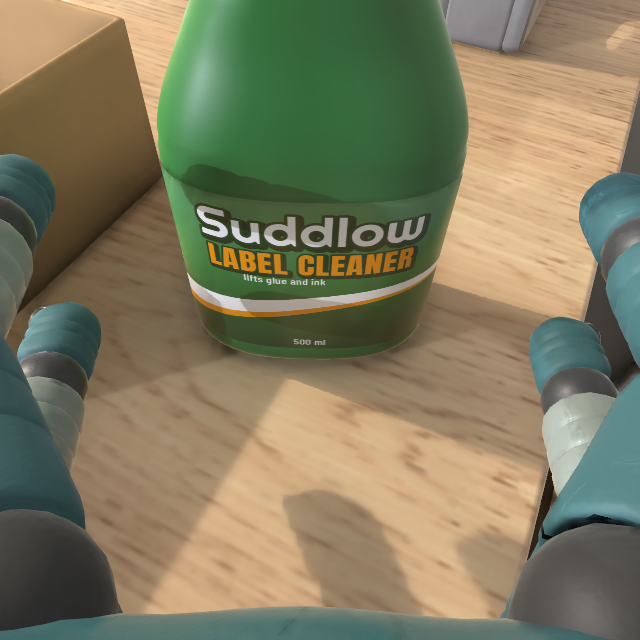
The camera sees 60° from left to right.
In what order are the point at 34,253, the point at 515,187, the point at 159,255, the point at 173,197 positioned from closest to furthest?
the point at 34,253 → the point at 173,197 → the point at 159,255 → the point at 515,187

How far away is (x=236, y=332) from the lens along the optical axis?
0.180 metres

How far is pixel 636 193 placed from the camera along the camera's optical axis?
10.4cm

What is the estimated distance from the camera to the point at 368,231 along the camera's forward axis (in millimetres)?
141

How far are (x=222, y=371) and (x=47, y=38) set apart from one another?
0.152 meters

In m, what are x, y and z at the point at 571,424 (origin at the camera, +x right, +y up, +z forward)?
(0.050, -0.021, 0.109)

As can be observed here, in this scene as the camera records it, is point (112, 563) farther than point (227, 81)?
Yes

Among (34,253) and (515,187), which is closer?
(34,253)

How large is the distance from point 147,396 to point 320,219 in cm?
8.9

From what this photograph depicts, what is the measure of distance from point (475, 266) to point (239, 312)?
0.104m

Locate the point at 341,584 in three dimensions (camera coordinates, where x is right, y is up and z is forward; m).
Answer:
(0.006, -0.072, 0.150)

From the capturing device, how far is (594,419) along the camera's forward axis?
107 millimetres

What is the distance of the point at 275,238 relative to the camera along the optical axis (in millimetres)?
143

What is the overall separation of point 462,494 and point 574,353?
0.063m

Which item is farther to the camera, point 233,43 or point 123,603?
point 123,603

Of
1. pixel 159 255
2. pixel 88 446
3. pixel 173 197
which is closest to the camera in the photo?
pixel 173 197

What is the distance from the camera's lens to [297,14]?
10.6 cm

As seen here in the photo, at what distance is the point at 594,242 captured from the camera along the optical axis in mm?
106

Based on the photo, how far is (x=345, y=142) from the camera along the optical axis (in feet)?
0.403

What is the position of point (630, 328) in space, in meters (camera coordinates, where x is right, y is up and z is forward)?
(0.048, -0.001, 0.084)

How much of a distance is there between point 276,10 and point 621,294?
0.082 meters

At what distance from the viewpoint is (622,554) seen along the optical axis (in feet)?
0.145

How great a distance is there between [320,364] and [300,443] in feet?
0.100
